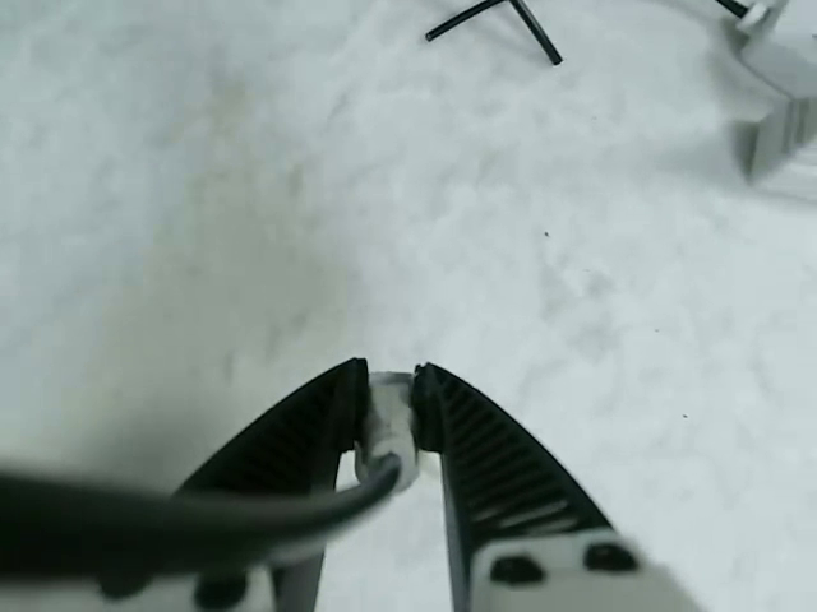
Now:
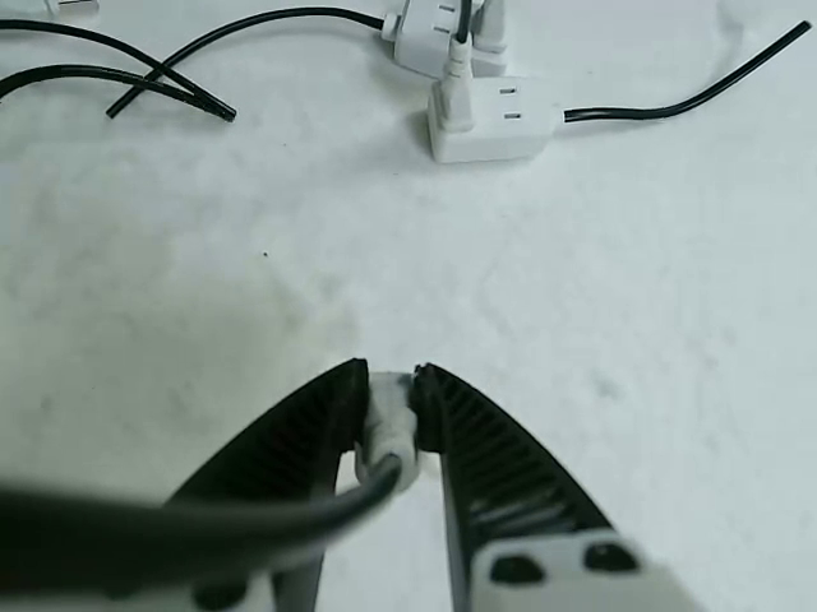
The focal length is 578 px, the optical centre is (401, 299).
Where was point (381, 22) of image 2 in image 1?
[744, 9]
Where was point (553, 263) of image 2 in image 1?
out of view
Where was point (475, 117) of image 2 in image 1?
out of view
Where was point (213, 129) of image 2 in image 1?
[524, 79]
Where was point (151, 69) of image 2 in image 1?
out of view
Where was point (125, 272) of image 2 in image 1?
[400, 204]
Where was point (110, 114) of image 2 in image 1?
[429, 36]
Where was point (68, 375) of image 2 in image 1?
[324, 288]
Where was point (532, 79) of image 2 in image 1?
out of view
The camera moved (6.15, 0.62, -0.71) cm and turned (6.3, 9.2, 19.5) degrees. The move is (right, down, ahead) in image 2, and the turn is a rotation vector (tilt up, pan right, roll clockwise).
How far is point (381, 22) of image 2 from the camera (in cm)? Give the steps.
Same point in image 1: (744, 9)
Lens distortion: small
Corrected for the turn = (744, 9) rotated by (-6.3, -9.2, -19.5) degrees = (526, 28)
Parallax in x = 526 − 381 = 145 px
Pixels from centre = 526 − 401 = 125 px
Depth = (focal length × move right − pixels from centre × move ahead) / parallax = (578 × 6.15 − 125 × (-0.71)) / 145 = (3554.7 − (-88.75)) / 145 = 3643.45 / 145 = 25.1 cm
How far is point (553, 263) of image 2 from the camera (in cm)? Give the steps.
Same point in image 1: out of view, so can't triangulate
Depth ≈ 23.7 cm
